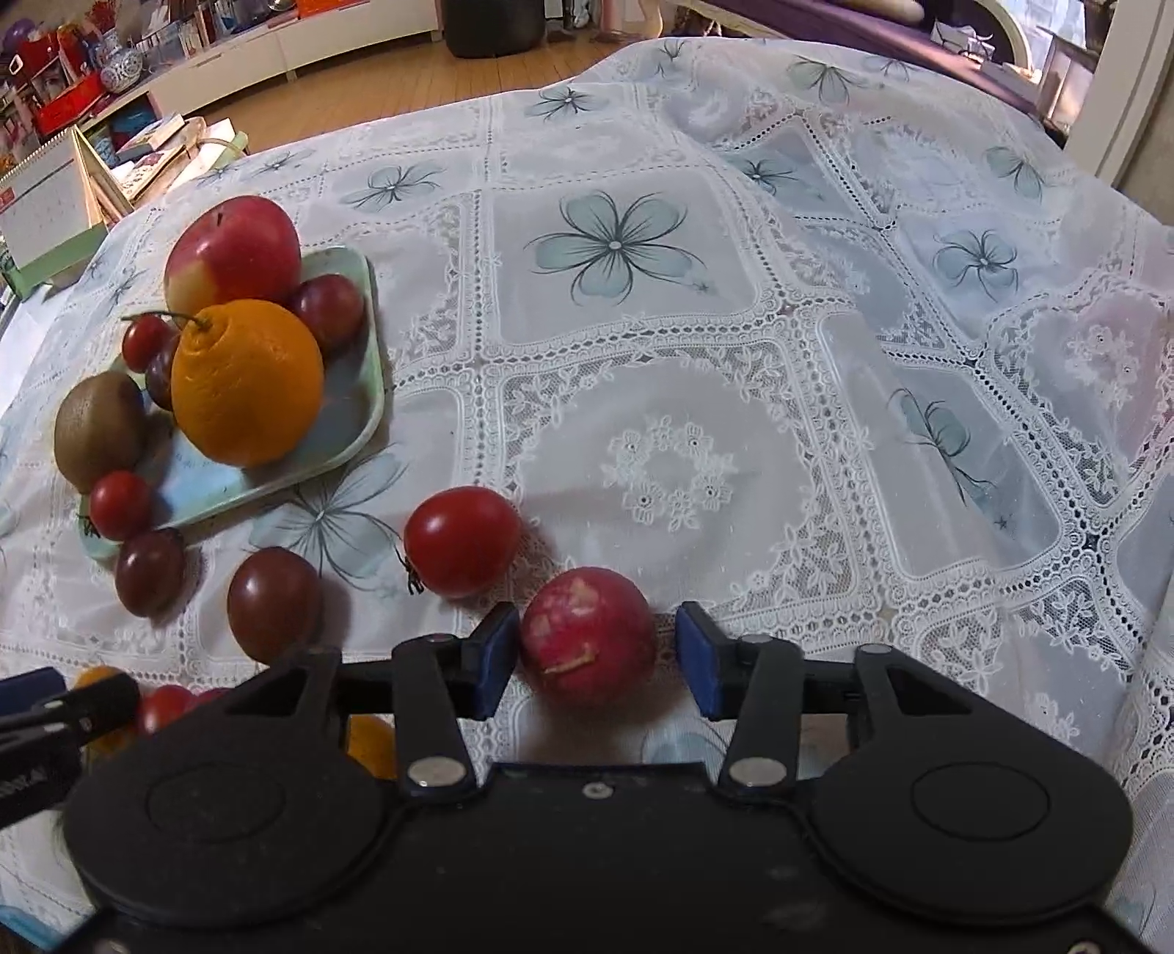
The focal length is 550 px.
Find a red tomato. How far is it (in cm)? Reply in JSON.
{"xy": [461, 541], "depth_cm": 15.8}
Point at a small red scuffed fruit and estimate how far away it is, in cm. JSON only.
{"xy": [589, 635], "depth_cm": 13.1}
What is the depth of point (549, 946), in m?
0.033
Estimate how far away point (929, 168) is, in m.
0.309
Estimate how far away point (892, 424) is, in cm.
18.1
